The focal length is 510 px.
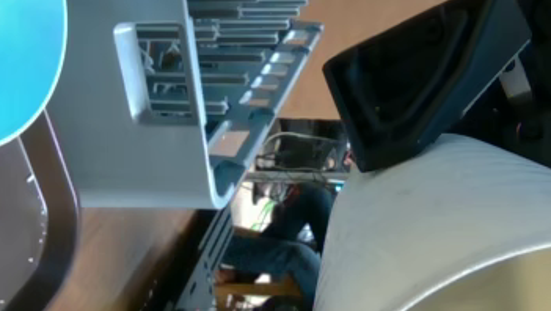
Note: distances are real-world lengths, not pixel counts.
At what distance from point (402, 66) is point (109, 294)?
1.104 ft

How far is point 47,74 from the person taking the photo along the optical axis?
241 millimetres

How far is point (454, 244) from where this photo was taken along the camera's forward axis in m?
0.07

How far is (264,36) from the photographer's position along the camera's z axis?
1.773 feet

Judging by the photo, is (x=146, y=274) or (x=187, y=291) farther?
(x=187, y=291)

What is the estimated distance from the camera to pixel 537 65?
0.585 feet

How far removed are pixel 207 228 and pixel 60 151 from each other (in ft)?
0.95

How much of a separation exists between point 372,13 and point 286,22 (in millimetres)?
281

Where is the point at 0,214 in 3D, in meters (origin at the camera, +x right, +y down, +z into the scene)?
(-0.151, 0.032, 0.288)

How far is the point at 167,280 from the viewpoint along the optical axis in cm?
50.3

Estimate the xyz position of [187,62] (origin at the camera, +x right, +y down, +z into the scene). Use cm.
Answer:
(-4.8, -5.2, 28.7)

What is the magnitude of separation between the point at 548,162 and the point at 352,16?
2.199ft

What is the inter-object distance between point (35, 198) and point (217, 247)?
306 mm

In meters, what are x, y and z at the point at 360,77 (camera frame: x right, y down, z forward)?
(0.024, -0.022, 0.144)

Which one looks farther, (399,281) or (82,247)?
(82,247)

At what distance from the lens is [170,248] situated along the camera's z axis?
1.673 ft

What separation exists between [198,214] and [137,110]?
0.28 metres

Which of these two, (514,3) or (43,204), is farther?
(43,204)

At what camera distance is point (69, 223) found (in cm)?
33.7

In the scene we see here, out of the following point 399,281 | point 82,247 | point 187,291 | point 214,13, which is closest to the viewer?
point 399,281

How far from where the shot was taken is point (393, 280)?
0.236 ft

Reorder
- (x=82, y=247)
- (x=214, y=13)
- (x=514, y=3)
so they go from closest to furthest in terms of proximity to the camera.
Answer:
(x=514, y=3) < (x=82, y=247) < (x=214, y=13)

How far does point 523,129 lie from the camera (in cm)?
16.5
